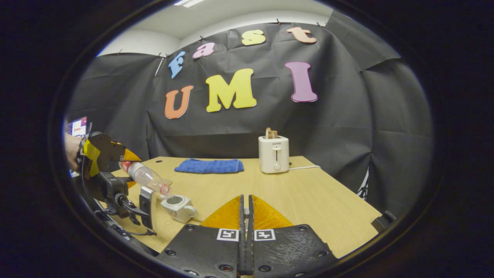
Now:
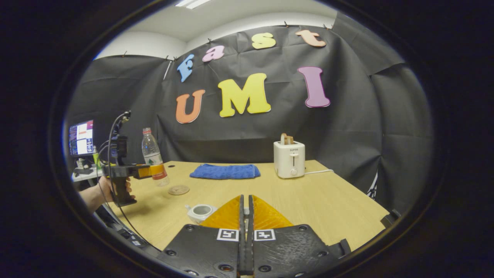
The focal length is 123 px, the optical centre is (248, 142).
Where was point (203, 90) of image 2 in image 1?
[192, 86]
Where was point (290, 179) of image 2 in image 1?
[273, 174]
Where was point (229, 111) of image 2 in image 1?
[215, 106]
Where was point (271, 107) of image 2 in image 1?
[257, 102]
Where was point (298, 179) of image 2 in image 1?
[281, 175]
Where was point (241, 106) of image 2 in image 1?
[227, 101]
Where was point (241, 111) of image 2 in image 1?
[227, 106]
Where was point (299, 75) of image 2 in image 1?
[286, 70]
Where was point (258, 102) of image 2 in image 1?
[244, 97]
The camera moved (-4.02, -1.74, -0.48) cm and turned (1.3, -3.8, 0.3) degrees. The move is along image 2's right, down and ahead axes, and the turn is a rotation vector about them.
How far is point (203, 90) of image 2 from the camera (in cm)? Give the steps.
Same point in image 1: (192, 86)
Lens distortion: too large to triangulate
Depth by eye ≈ 87.6 cm
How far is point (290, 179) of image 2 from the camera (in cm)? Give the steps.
Same point in image 1: (273, 174)
Lens distortion: too large to triangulate
Depth by eye ≈ 48.8 cm
